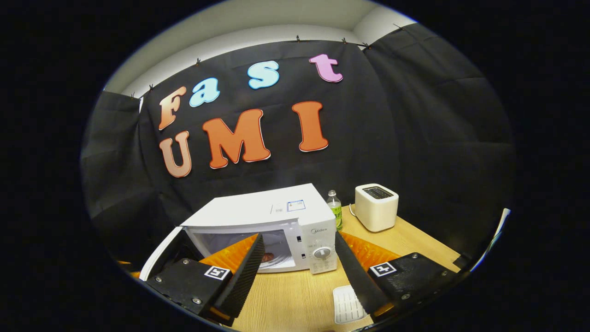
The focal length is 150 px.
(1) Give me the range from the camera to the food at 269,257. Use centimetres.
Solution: 37 cm
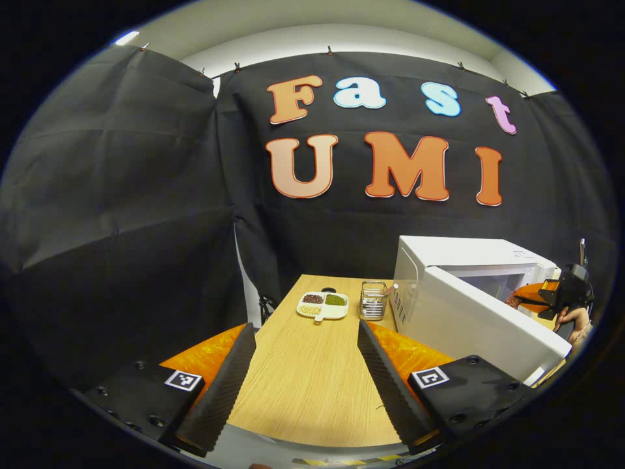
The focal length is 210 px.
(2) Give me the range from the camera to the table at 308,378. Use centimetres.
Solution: 34 cm
